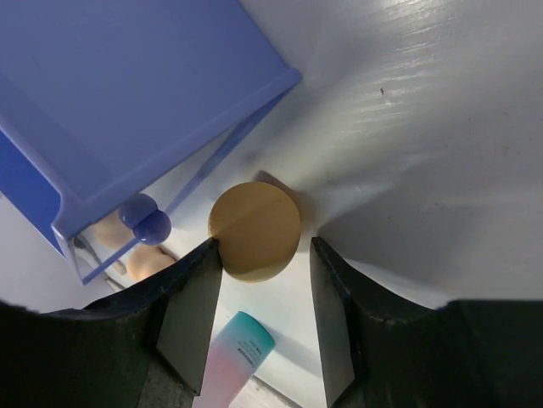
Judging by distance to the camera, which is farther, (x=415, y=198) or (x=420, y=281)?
(x=420, y=281)

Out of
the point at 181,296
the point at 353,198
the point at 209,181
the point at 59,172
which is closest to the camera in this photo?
the point at 59,172

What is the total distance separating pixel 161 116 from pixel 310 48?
45mm

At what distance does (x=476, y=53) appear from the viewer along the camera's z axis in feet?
0.223

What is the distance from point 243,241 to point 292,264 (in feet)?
0.161

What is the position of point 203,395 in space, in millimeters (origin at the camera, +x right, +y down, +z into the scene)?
(-57, 146, 248)

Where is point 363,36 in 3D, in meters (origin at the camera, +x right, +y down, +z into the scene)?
(0.021, -0.040, 0.081)

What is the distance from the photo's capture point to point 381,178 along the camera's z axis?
4.09 inches

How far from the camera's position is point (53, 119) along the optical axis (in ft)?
0.209

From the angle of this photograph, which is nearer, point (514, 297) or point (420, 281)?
point (514, 297)

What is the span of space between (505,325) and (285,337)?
24.3 centimetres

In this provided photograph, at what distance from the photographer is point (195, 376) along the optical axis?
0.101 m

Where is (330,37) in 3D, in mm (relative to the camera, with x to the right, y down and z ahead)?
(13, -42, 86)

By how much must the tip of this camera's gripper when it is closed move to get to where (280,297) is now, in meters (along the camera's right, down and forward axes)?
(0.007, 0.043, 0.065)

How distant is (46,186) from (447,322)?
0.950 feet

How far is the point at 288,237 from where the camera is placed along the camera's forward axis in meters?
0.134

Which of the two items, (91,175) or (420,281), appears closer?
(91,175)

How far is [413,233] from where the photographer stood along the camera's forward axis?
0.357 ft

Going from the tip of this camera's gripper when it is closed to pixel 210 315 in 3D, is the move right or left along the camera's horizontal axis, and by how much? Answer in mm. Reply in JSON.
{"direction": "left", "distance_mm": 19}

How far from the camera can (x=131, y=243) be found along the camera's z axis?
263 millimetres

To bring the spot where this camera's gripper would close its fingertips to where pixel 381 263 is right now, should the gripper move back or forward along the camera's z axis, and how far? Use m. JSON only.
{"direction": "back", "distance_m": 0.021}

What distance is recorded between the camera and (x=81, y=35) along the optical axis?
0.227ft

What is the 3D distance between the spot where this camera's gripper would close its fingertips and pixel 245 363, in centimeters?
16.2

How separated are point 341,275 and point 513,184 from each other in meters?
0.049

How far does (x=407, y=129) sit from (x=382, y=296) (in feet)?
0.143

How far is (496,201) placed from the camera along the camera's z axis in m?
0.084

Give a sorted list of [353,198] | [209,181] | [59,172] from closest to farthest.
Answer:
[59,172], [353,198], [209,181]
